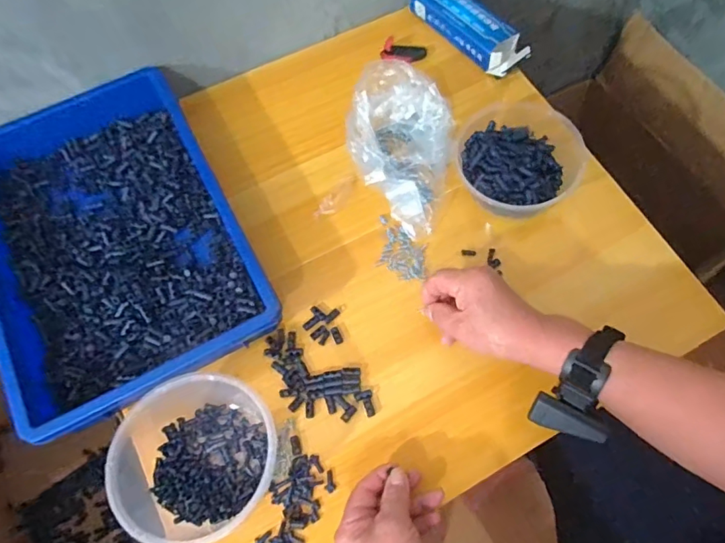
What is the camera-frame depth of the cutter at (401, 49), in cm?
64.9
